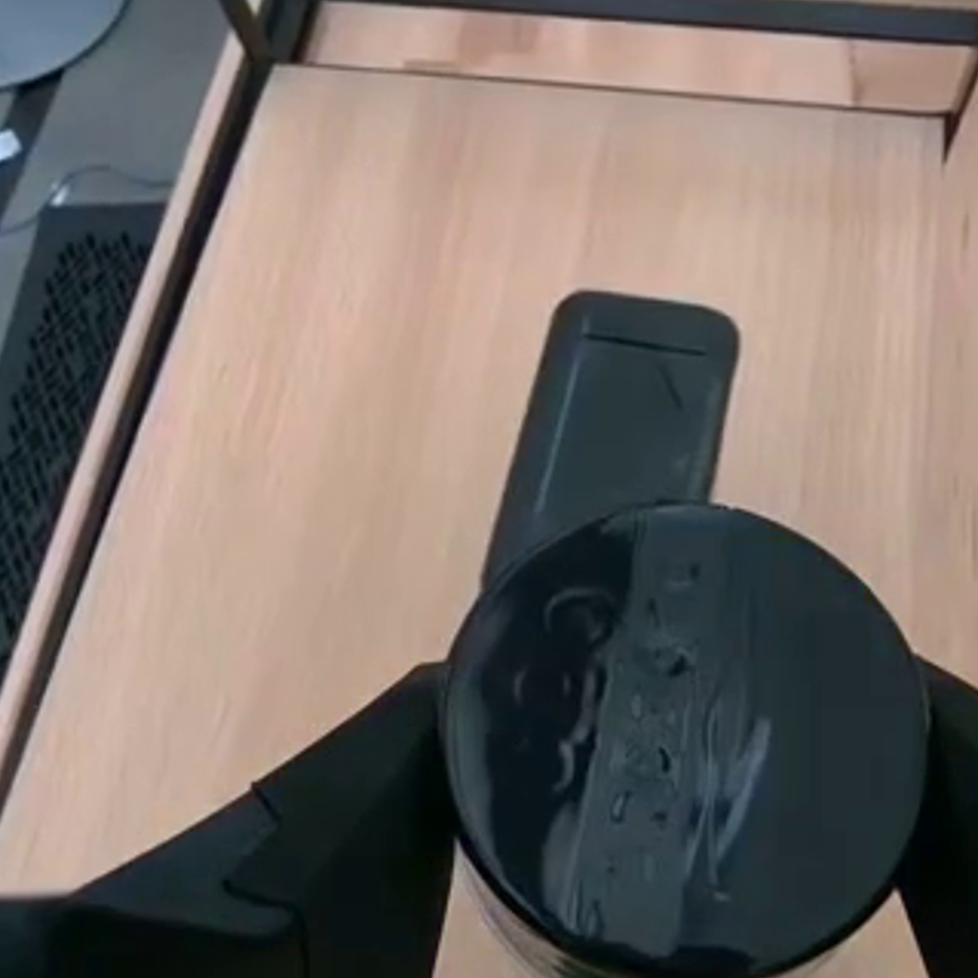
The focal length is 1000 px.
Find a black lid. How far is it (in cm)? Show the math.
Location: (688, 712)
Opposite edges: (446, 746), (924, 746)
Size in pixels = 924 − 446 = 478 px
True size ≈ 4.2 cm
Distance = focal length × true size / size in pixels = 1000 × 4.2 / 478 = 8.8 cm
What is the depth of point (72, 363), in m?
0.786
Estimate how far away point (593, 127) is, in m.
0.280
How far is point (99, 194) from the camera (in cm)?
159.9
